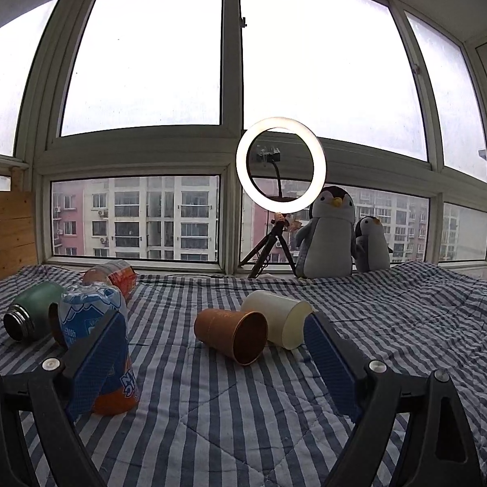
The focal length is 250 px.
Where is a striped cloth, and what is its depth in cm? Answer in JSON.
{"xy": [211, 421], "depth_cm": 19.2}
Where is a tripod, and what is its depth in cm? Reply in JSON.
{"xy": [265, 245], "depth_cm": 67.0}
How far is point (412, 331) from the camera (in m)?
0.32
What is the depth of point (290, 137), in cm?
68.1
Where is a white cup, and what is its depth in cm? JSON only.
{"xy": [285, 315], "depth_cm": 31.1}
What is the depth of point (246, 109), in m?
0.73
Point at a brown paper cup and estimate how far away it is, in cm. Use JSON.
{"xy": [249, 330], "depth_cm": 32.9}
